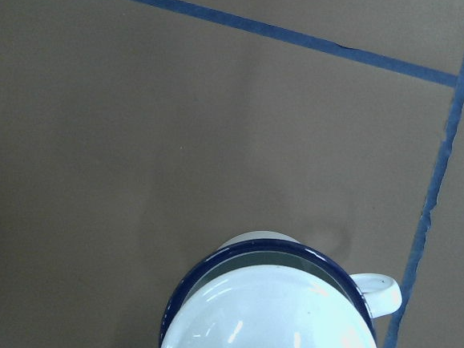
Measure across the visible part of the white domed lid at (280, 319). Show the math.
True span ≈ 8.3 cm
Edge pixels: (172, 319), (363, 319)
Span in pixels = 363 - 172 = 191 px
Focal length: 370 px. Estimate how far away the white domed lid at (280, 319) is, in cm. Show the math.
Distance from the camera = focal length × true span / span in pixels = 370 × 8.3 / 191 = 16.1 cm
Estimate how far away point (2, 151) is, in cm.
29.4
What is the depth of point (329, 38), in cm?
29.0
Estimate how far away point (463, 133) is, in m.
0.29
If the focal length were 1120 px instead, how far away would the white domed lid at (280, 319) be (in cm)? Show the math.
Distance from the camera = focal length × true span / span in pixels = 1120 × 8.3 / 191 = 48.7 cm
